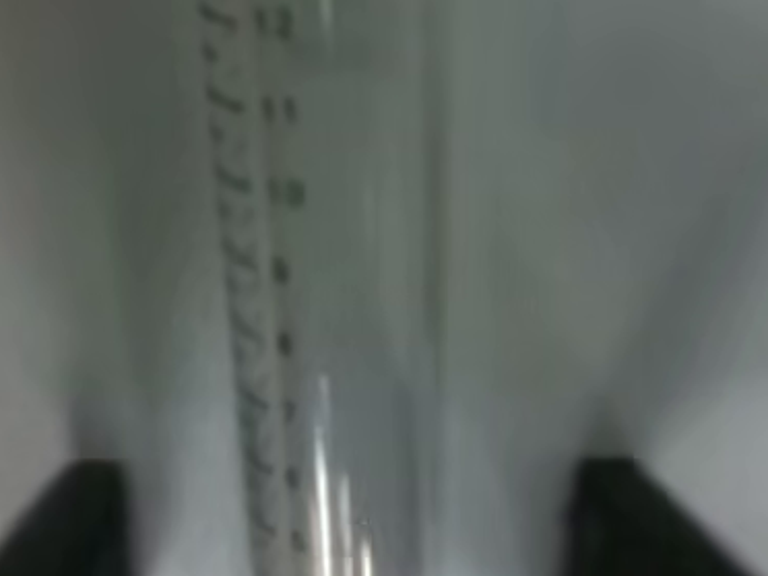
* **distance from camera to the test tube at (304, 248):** 11.1 centimetres.
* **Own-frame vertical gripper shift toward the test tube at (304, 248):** Up.
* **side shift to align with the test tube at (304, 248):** Left 0.3 centimetres.
